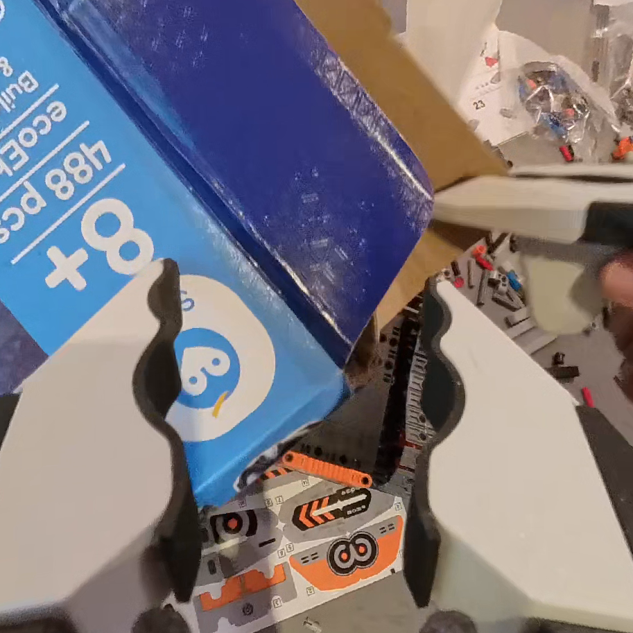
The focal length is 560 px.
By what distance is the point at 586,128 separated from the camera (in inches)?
20.61

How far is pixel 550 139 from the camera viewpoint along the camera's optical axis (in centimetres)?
50.9

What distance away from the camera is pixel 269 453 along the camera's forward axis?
0.171 meters

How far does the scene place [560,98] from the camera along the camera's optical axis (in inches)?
20.37

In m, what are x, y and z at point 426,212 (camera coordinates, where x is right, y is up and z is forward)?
(0.032, 0.030, 0.162)

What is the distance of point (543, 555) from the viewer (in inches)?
2.65

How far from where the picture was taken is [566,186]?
0.636 ft

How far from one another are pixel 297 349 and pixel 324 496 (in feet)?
0.702

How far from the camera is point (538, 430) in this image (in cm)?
8.5

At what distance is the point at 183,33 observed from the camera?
147 mm

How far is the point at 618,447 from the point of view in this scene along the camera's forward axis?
83 mm

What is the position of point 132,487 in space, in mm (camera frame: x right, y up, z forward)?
(-25, -23, 75)

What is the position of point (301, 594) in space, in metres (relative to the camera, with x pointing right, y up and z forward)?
(-0.009, -0.163, 0.323)
